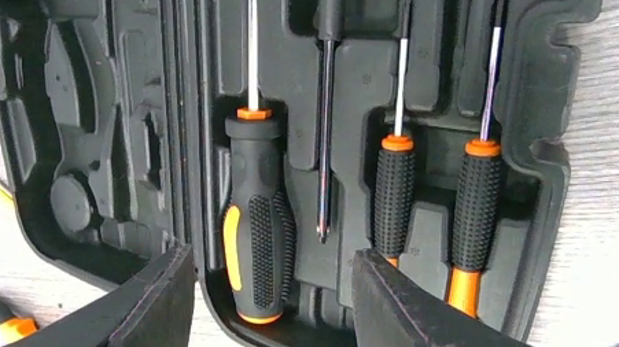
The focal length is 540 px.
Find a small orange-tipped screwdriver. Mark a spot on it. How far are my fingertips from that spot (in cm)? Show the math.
Where the fingertips would meet: at (271, 258), depth ≈ 14.9 cm
Small orange-tipped screwdriver: at (481, 180), depth ≈ 17.6 cm
Ahead = object depth - fingertip depth = 17.6 - 14.9 = 2.7 cm
Right of the fingertips ≈ 6.8 cm
Down from the fingertips ≈ -2.2 cm
Distance = √(ahead² + right² + down²) = √(2.7² + 6.8² + (-2.2)²) = 7.6 cm
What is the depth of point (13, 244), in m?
0.413
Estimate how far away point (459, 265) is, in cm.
18.9
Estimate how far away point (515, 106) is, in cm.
16.2
